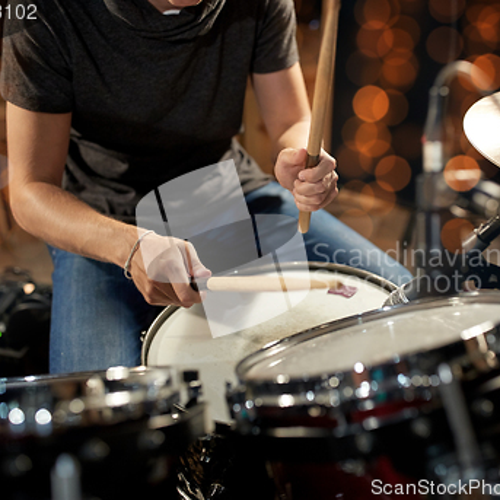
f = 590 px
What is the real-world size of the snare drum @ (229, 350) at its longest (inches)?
14.3 in.

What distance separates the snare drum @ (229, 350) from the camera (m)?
0.803 m.

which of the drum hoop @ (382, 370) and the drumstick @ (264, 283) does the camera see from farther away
The drumstick.

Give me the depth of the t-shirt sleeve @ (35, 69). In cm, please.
90.2 cm.

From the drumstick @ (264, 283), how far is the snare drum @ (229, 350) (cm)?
11.6 cm.

